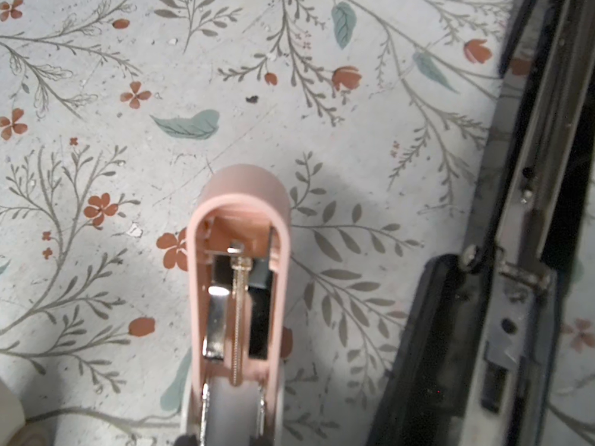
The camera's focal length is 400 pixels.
Query: From where this photo was taken, how far away is pixel (125, 405)?
Result: about 0.124 m
Query: Where along the depth axis is pixel (151, 38), counting from the camera?
Result: about 0.173 m
Query: At what distance from the camera does pixel (466, 221) appear?
Result: about 0.155 m
Query: At what distance from the camera does pixel (157, 110) appear?
Result: about 0.161 m
Query: Which of pixel (17, 94) or pixel (38, 353) is the shorter distance from the camera?
Result: pixel (38, 353)
Query: How far are pixel (38, 353) and pixel (28, 258) from each other?
Result: about 0.034 m
